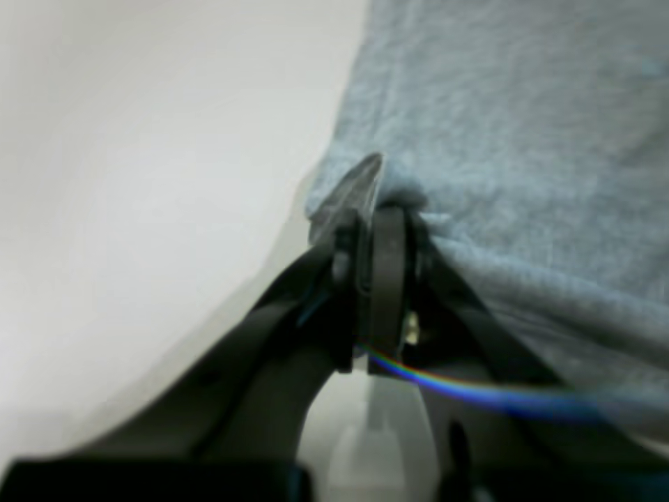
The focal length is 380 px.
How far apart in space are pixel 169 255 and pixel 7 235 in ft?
0.20

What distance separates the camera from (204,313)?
0.504 ft

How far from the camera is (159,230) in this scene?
0.525 feet

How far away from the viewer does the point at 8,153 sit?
0.17 m

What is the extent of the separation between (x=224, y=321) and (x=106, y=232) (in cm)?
5.7

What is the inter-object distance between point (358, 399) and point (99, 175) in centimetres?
13.9

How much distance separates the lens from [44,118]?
0.17 m

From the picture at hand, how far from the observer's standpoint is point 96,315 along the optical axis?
0.488ft

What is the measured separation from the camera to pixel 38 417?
0.14 meters

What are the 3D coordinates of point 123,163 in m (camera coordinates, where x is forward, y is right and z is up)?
(0.168, -0.086, 0.036)

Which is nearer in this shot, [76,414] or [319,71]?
[76,414]

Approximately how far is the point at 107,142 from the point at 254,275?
0.273 ft

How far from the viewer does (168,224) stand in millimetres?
161

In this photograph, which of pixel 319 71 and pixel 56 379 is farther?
pixel 319 71

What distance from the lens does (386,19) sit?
0.678 ft

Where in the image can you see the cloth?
(591, 174)

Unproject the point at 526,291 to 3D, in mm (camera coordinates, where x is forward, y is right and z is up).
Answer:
(142, 76, -16)
